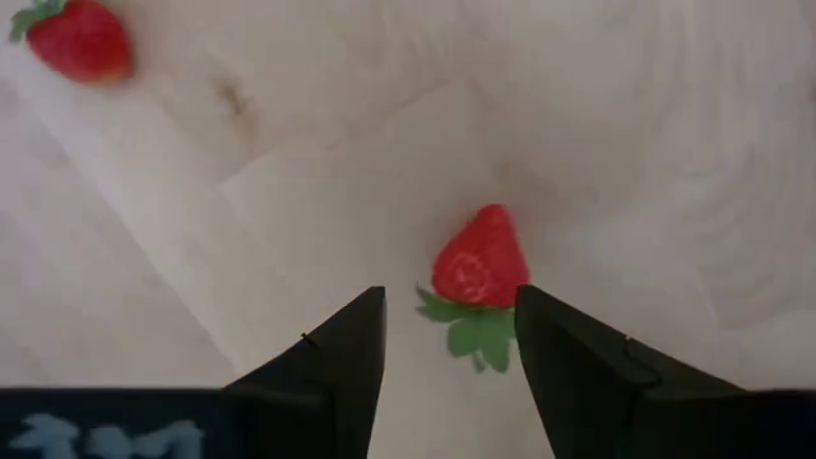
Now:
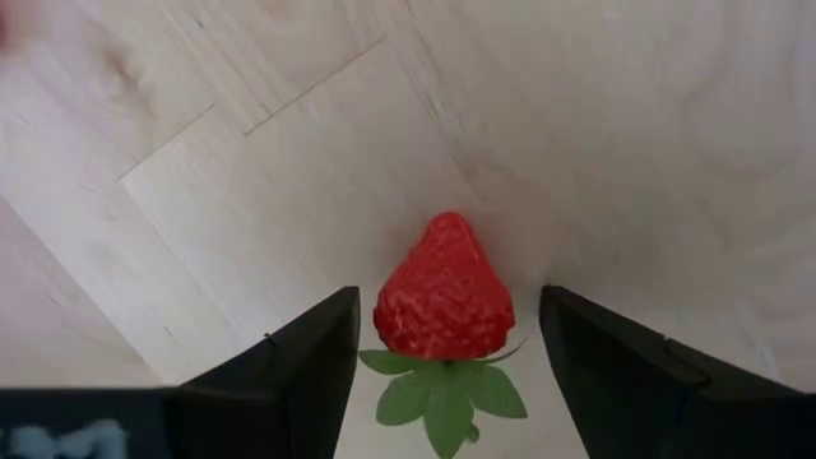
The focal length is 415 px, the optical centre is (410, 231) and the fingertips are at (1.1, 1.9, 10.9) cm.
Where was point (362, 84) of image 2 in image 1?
[429, 113]
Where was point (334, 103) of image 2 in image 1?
[405, 126]
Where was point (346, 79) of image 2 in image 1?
[417, 108]
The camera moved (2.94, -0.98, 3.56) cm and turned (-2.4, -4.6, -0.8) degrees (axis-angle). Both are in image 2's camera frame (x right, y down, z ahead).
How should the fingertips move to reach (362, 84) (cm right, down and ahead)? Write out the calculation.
Same point in image 1: (429, 113)
Lens distortion: small
Corrected for the turn = (429, 113) rotated by (2.4, 4.6, 0.8) degrees = (465, 94)
Shift in x = 465 - 362 = 103 px
Pixels from centre = 465 - 410 = 55 px
Depth = (focal length · move right - pixels from centre · move ahead) / shift = (415 · 2.94 - 55 · 3.56) / 103 = (1220.1 - 195.8) / 103 = 1024.3 / 103 = 9.9 cm
Right of the camera = (x - centre x) · depth / focal length = (362 - 410) · 9.9 / 415 = -1.1 cm
Down from the camera = (y - centre y) · depth / focal length = (84 - 231) · 9.9 / 415 = -3.5 cm
From the fingertips = (right, down, depth) - fingertips = (-1.1, -3.5, 9.9) - (1.1, 1.9, 10.9) = (-2.2, -5.4, -1.0) cm
Is that point where the fingertips would close? no
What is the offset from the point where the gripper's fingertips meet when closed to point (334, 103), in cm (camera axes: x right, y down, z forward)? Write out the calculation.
Same point in image 1: (405, 126)
Lens distortion: small
Corrected for the turn = (405, 126) rotated by (2.4, 4.6, 0.8) degrees = (440, 107)
Shift in x = 440 - 334 = 106 px
Pixels from centre = 440 - 410 = 30 px
Depth = (focal length · move right - pixels from centre · move ahead) / shift = (415 · 2.94 - 30 · 3.56) / 106 = (1220.1 - 106.8) / 106 = 1113.3 / 106 = 10.5 cm
Right of the camera = (x - centre x) · depth / focal length = (334 - 410) · 10.5 / 415 = -1.9 cm
Down from the camera = (y - centre y) · depth / focal length = (103 - 231) · 10.5 / 415 = -3.2 cm
From the fingertips = (right, down, depth) - fingertips = (-1.9, -3.2, 10.5) - (1.1, 1.9, 10.9) = (-3.0, -5.1, -0.4) cm
Is that point where the fingertips would close? no
